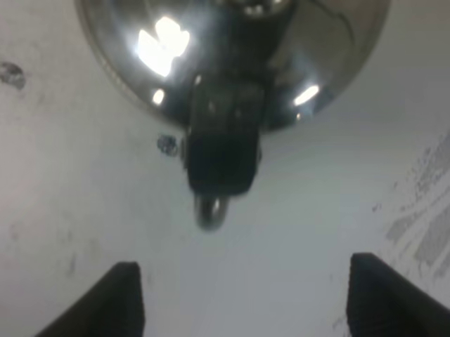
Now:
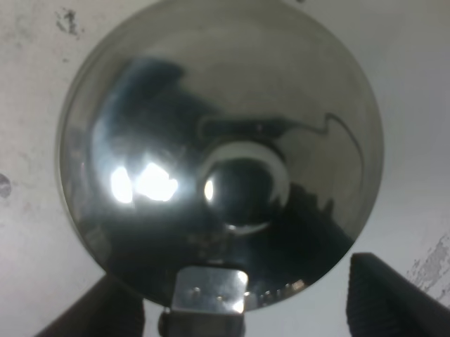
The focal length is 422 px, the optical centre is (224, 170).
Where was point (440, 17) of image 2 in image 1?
out of view
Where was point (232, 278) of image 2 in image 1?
[248, 92]
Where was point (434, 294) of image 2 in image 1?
[445, 182]
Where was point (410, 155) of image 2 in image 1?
[423, 38]
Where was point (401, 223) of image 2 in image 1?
[413, 110]
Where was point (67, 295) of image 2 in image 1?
[86, 188]
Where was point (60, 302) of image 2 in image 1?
[80, 194]
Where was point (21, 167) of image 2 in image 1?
[33, 58]
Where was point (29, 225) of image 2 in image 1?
[45, 118]
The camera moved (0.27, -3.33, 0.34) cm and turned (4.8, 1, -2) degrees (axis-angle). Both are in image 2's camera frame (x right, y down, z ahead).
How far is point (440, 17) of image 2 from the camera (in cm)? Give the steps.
Match in image 1: out of view, so can't triangulate
Estimated depth ~ 18.5 cm
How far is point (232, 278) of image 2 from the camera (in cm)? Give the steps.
Match in image 1: (248, 92)
Lens distortion: small
Without the rotation = (248, 92) rotated by (-4.8, -1, 2) degrees = (242, 129)
Parallax in y = 129 - 278 = -149 px
Pixels from centre = 129 - 170 = -41 px
Depth = (focal length * move down - pixels from centre * move ahead) / parallax = (422 * (-3.33) - (-41) * 0.34) / (-149) = (-1405.26 - (-13.94)) / (-149) = -1391.32 / (-149) = 9.3 cm
